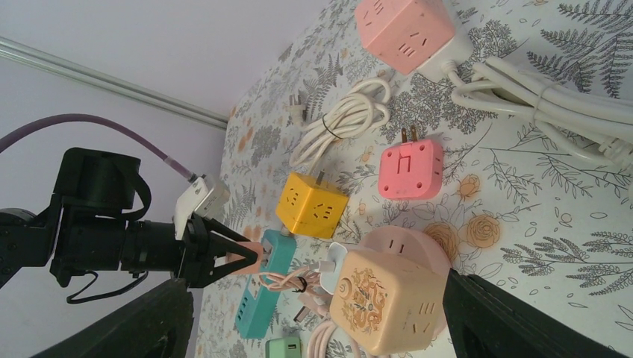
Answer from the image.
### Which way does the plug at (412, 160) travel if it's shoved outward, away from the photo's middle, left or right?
Right.

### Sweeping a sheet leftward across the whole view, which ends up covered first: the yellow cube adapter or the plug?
The plug.

